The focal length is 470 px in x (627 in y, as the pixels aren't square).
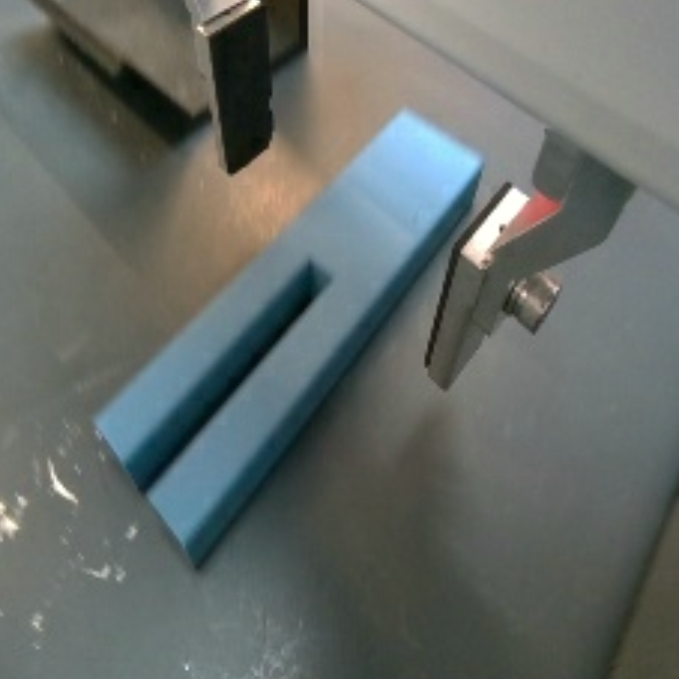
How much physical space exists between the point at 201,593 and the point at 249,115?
4.53 inches

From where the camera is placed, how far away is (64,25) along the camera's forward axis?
18.0 centimetres

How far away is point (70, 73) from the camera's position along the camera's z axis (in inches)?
8.90

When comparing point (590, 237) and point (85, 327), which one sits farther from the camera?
point (85, 327)

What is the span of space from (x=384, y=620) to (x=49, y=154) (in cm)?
19.7

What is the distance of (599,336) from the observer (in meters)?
0.168

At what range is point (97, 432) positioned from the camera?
5.51 inches

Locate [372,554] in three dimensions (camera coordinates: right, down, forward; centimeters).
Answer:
(0.9, 4.4, 12.9)

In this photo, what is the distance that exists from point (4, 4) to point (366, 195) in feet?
0.799

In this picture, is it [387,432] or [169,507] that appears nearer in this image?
[169,507]

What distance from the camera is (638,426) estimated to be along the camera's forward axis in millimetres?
152

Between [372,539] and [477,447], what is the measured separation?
40mm

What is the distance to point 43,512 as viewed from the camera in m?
0.128

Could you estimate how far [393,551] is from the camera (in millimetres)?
130

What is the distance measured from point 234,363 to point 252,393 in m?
0.015

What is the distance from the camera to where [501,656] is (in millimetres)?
120

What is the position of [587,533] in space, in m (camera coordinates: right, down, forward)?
(0.070, 0.041, 0.135)

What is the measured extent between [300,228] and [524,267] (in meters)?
0.081

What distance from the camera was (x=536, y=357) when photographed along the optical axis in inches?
6.38

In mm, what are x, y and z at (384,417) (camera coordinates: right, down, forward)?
(14, 18, 148)

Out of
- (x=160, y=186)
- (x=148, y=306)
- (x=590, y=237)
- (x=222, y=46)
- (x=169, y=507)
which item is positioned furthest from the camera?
(x=160, y=186)

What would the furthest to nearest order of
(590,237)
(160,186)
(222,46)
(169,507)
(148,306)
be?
(160,186), (148,306), (222,46), (169,507), (590,237)

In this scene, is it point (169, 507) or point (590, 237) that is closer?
point (590, 237)
